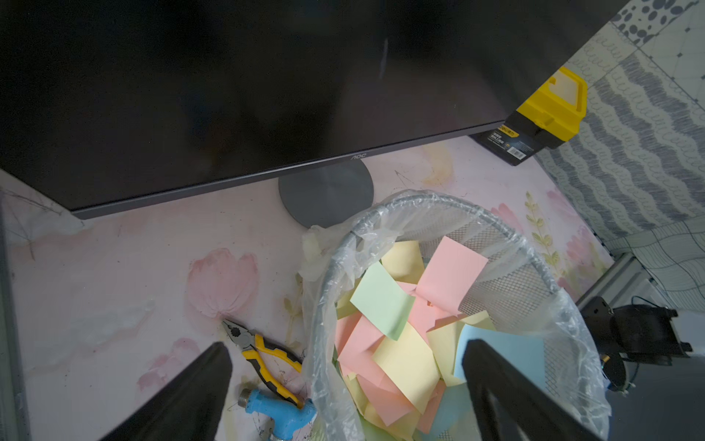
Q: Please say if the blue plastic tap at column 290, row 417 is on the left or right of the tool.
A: From the hand's current position, the blue plastic tap at column 290, row 417 is to the left.
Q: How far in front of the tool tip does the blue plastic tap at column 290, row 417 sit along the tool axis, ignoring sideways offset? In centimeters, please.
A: Along where the gripper points, the separation between its tips and the blue plastic tap at column 290, row 417 is 12.5 cm.
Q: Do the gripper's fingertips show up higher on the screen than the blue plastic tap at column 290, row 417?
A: Yes.
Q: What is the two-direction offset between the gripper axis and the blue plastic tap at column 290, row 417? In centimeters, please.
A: The alignment correction needed for the blue plastic tap at column 290, row 417 in the gripper's frame is 8.0 cm to the left and 29.9 cm down.
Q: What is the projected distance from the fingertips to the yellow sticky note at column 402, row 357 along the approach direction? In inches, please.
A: The gripper's remaining advance to be level with the yellow sticky note at column 402, row 357 is 4.1 in.
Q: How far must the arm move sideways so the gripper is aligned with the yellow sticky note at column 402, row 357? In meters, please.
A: The sideways correction needed to align the end effector with the yellow sticky note at column 402, row 357 is 0.057 m to the right.
